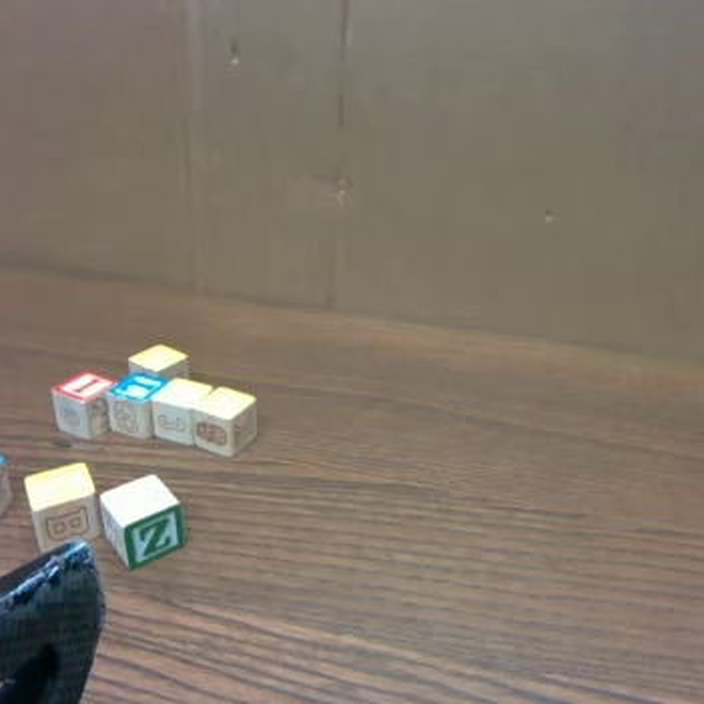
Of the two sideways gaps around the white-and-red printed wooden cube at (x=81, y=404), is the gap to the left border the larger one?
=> no
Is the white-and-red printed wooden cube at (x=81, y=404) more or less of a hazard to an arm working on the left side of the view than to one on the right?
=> more
